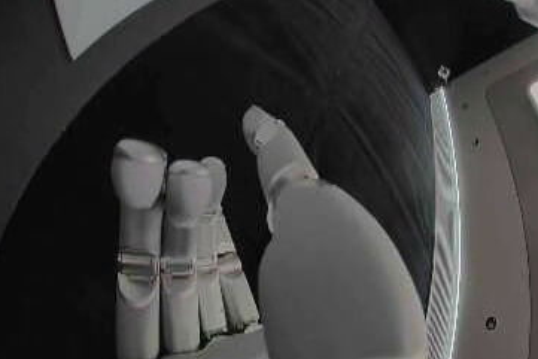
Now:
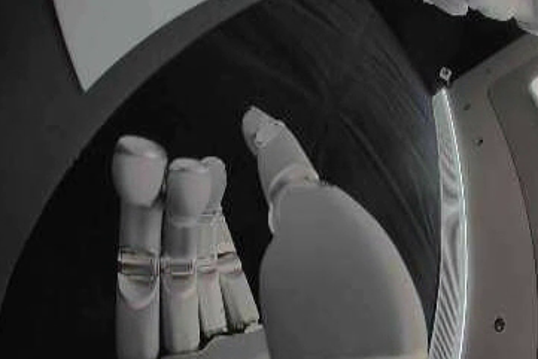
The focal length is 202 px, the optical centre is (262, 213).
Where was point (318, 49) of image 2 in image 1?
[317, 40]
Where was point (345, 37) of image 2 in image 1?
[344, 31]
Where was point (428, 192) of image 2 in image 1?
[424, 192]
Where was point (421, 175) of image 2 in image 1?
[416, 172]
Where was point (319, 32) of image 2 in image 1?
[319, 23]
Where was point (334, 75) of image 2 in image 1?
[332, 67]
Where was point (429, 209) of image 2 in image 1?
[425, 209]
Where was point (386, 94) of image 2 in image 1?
[384, 90]
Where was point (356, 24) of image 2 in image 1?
[357, 18]
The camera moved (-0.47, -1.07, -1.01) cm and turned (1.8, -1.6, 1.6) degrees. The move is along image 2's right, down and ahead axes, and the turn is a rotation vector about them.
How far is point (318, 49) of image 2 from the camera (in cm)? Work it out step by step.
Same point in image 1: (317, 40)
Lens distortion: too large to triangulate
Estimated depth ≈ 100.2 cm
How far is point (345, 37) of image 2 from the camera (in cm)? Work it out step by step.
Same point in image 1: (344, 31)
Lens distortion: too large to triangulate
Estimated depth ≈ 117.6 cm
